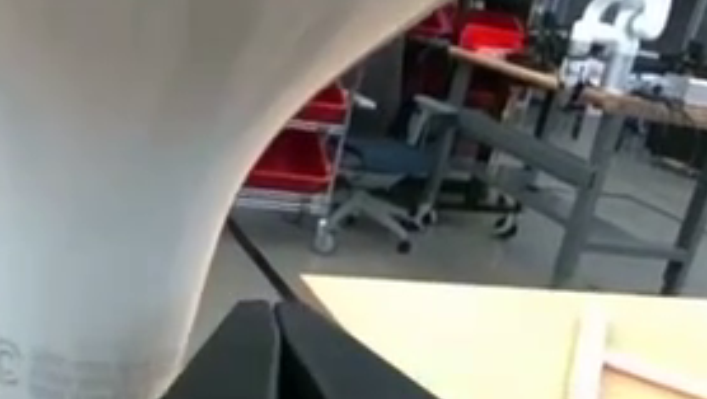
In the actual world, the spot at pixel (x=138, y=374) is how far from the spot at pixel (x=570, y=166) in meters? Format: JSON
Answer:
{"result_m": 3.45}
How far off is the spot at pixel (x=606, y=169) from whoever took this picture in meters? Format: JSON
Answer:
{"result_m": 3.42}
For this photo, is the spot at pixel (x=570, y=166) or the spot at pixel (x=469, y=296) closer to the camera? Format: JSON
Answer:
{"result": "spot at pixel (x=469, y=296)"}
